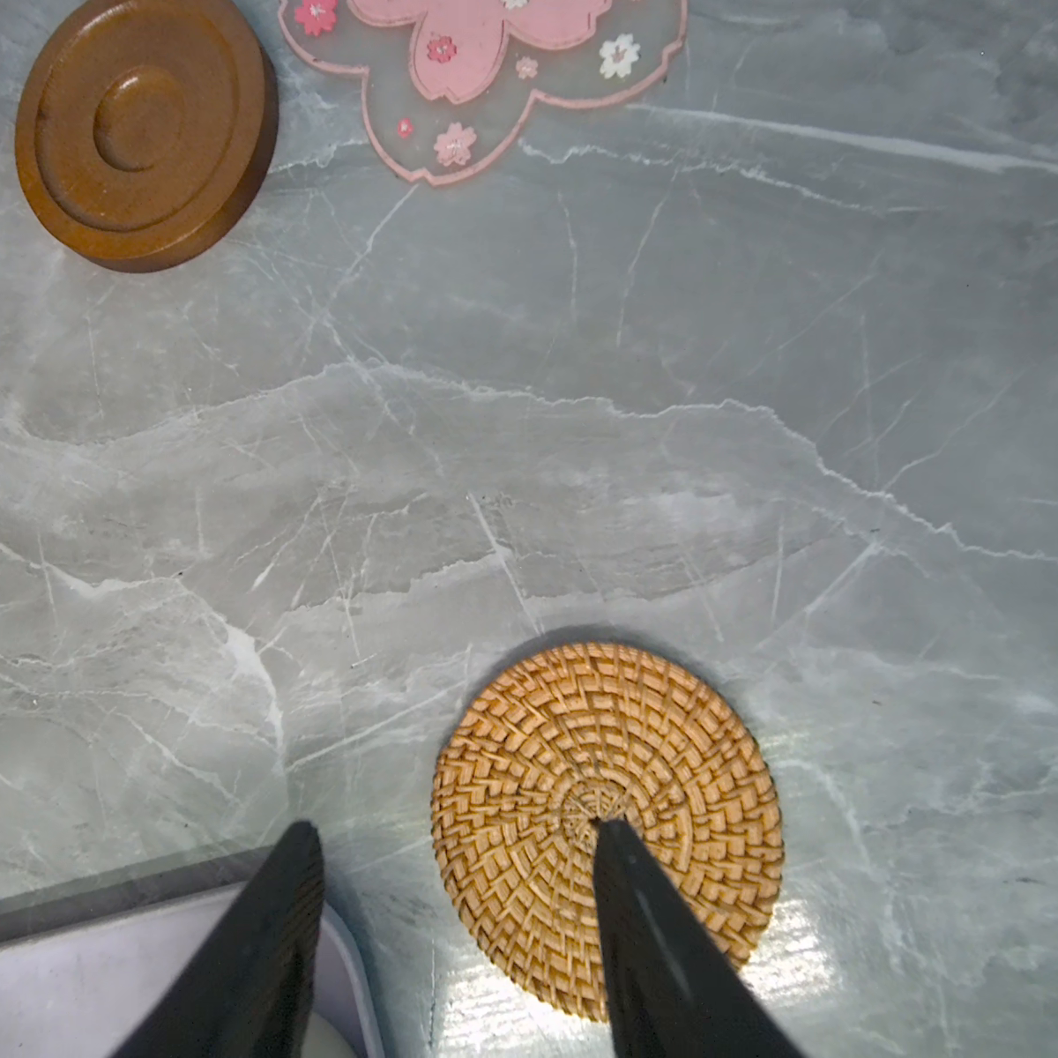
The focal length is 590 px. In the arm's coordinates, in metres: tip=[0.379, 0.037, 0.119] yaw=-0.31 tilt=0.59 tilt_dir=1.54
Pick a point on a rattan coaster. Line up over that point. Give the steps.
Rattan coaster: at (597, 733)
Going straight down, the gripper lands at: (519, 714)
Gap right in the picture ≈ 0.026 m
Gap up in the picture ≈ -0.004 m
Picture right, in the arm's axes = (cos(yaw), sin(yaw)) = (cos(-0.31), sin(-0.31)) = (0.952, -0.305)
Picture up, in the arm's axes = (-sin(yaw), cos(yaw)) = (0.305, 0.952)
Move = gap right × picture right + gap up × picture up = 0.026 × (0.952, -0.305) + (-0.004) × (0.305, 0.952) = (0.024, -0.012) m
Goal = tip + move = (0.379, 0.037) + (0.024, -0.012) = (0.403, 0.025) m
Distance to move = √(0.024² + (-0.012)²) = 0.027 m
Already lined up (within 0.02 m)? 0.027 ≥ 0.02, so no
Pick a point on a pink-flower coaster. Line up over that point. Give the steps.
Pink-flower coaster: at (456, 63)
Going straight down, the gripper lands at: (519, 714)
Gap right in the picture ≈ -0.023 m
Gap up in the picture ≈ 0.219 m
Picture right, in the arm's axes = (cos(yaw), sin(yaw)) = (cos(-0.31), sin(-0.31)) = (0.952, -0.305)
Picture up, in the arm's axes = (-sin(yaw), cos(yaw)) = (0.305, 0.952)
Move = gap right × picture right + gap up × picture up = -0.023 × (0.952, -0.305) + 0.219 × (0.305, 0.952) = (0.045, 0.216) m
Goal = tip + move = (0.379, 0.037) + (0.045, 0.216) = (0.424, 0.253) m
Distance to move = √(0.045² + 0.216²) = 0.221 m
Already lined up (within 0.02 m)? 0.221 ≥ 0.02, so no
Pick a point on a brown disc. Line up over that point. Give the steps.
Brown disc: at (145, 141)
Going straight down, the gripper lands at: (519, 714)
Gap right in the picture ≈ -0.149 m
Gap up in the picture ≈ 0.202 m
Picture right, in the arm's axes = (cos(yaw), sin(yaw)) = (cos(-0.31), sin(-0.31)) = (0.952, -0.305)
Picture up, in the arm's axes = (-sin(yaw), cos(yaw)) = (0.305, 0.952)
Move = gap right × picture right + gap up × picture up = -0.149 × (0.952, -0.305) + 0.202 × (0.305, 0.952) = (-0.080, 0.238) m
Goal = tip + move = (0.379, 0.037) + (-0.080, 0.238) = (0.299, 0.275) m
Distance to move = √((-0.080)² + 0.238²) = 0.251 m
Already lined up (within 0.02 m)? 0.251 ≥ 0.02, so no
